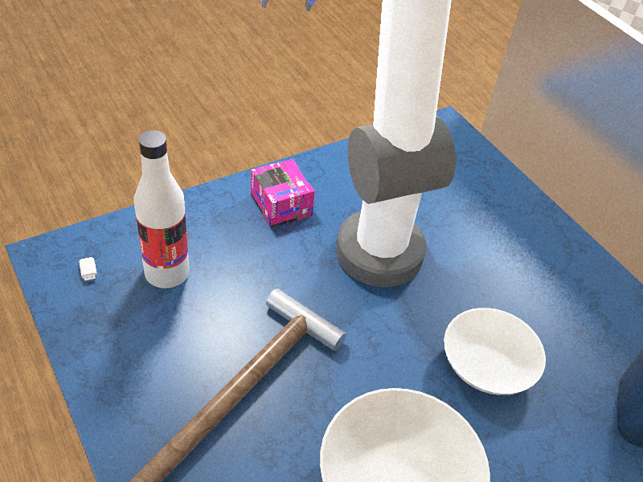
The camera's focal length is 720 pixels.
Looking through the camera, the bottle at (x=161, y=216) is about 860 mm away.
In this image, the depth of the hammer at (x=243, y=381) is roughly 846 mm.
The camera's distance to the bowl at (x=494, y=351) comes out to 932 mm.
The hammer at (x=243, y=381) lies at a distance from the bottle at (x=161, y=216) of about 220 mm.
Between the box at (x=282, y=193) and the spot at pixel (x=464, y=447), the more distant from the lens is the box at (x=282, y=193).
Of the spot at pixel (x=270, y=190) and the spot at pixel (x=544, y=165), the shallower in depth is the spot at pixel (x=270, y=190).
Seen from the camera, of the spot at pixel (x=270, y=207) and the spot at pixel (x=338, y=418) the further one is the spot at pixel (x=270, y=207).
